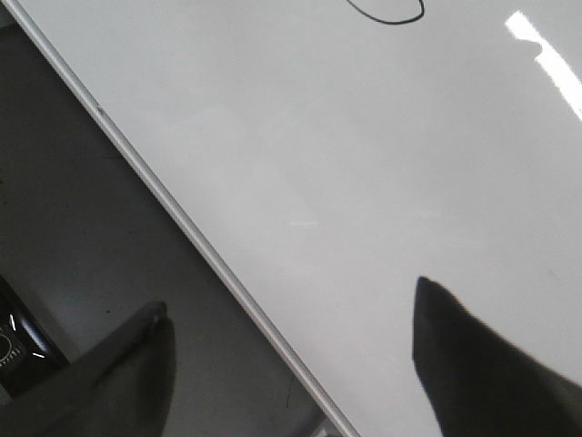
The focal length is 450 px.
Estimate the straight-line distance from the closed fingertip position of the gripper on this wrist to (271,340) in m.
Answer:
0.37

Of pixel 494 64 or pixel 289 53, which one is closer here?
pixel 494 64

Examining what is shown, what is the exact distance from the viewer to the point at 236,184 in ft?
1.42

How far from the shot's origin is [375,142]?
1.186ft

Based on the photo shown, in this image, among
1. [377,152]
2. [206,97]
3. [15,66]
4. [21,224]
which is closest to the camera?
[377,152]

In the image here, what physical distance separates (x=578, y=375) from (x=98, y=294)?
3.227 feet

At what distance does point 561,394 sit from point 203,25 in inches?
15.54

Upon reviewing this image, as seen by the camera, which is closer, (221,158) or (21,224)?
(221,158)

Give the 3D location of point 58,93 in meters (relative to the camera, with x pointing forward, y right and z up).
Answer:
(1.162, -0.590, 0.295)

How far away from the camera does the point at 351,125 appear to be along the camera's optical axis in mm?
366

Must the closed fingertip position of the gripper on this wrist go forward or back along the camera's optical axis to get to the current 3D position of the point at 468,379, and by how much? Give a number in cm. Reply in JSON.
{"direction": "back", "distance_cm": 3.0}

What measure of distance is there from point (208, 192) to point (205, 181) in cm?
1.1

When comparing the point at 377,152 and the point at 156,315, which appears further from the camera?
the point at 377,152

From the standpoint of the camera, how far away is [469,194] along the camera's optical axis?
13.48 inches

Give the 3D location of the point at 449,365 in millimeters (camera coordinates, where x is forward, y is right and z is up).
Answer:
(94, 34, -33)

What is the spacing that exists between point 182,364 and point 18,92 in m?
0.79

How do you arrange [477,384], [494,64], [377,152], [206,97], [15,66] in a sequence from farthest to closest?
[15,66] → [206,97] → [377,152] → [494,64] → [477,384]

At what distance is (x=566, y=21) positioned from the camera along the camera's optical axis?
286 millimetres

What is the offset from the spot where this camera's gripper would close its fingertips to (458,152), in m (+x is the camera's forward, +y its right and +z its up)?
(0.220, 0.125, 0.073)

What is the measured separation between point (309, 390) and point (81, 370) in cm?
42.3

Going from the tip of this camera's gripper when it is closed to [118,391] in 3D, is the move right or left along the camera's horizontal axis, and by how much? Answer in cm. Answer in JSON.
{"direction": "left", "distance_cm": 3.4}

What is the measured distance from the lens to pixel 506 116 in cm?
31.6

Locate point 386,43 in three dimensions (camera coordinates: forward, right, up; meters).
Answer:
(0.335, 0.074, 0.123)

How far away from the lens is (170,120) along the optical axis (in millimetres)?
441

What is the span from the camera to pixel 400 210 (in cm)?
36.9

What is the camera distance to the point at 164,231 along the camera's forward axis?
115.6cm

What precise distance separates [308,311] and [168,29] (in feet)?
0.97
